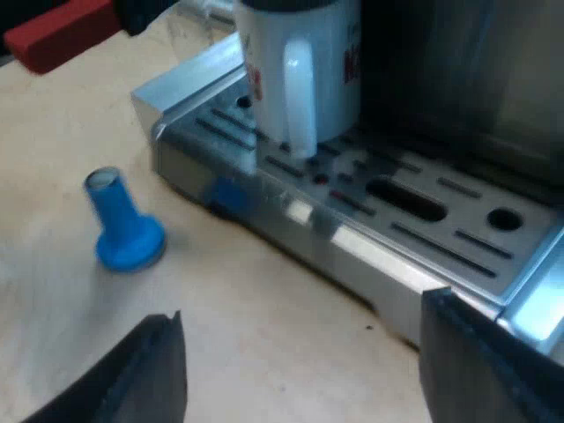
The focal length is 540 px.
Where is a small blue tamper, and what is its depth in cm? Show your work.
Location: (123, 229)
Edges: (117, 167), (135, 270)
Apparent span = √((135 − 117)² + (270 − 167)²) = 105 px
Actual span ≈ 7.5 cm
Distance = focal length × actual span / apparent span = 540 × 7.5 / 105 = 38.6 cm
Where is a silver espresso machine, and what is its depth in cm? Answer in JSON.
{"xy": [493, 88], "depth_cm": 33.5}
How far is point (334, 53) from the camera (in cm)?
33.7
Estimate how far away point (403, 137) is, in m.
0.374
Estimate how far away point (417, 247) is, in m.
0.302
